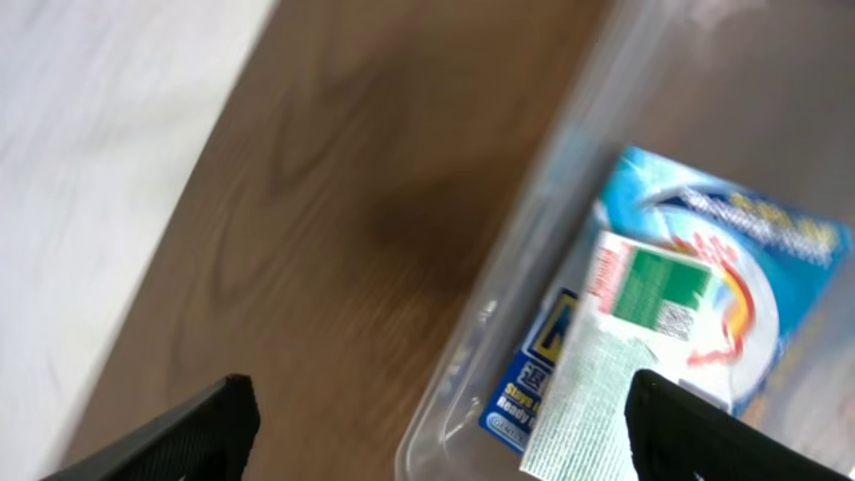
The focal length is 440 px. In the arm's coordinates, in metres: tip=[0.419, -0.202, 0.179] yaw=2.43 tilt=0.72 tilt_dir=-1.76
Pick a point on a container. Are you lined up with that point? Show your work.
Container: at (716, 84)
Where the gripper would land, going straight down: (540, 344)
Error right in the picture ≈ 0.097 m
Error up in the picture ≈ 0.145 m
Picture right, in the arm's axes = (cos(yaw), sin(yaw)) = (cos(2.43), sin(2.43)) = (-0.757, 0.653)
Picture up, in the arm's axes = (-sin(yaw), cos(yaw)) = (-0.653, -0.757)
Move = error right * picture right + error up * picture up = 0.097 * (-0.757, 0.653) + 0.145 * (-0.653, -0.757) = (-0.168, -0.046) m
New position = tip + move = (0.419, -0.202) + (-0.168, -0.046) = (0.251, -0.248) m
Distance to move = sqrt((-0.168)^2 + (-0.046)^2) = 0.174 m
Lined up (within 0.02 m)? 0.174 >= 0.02, so no
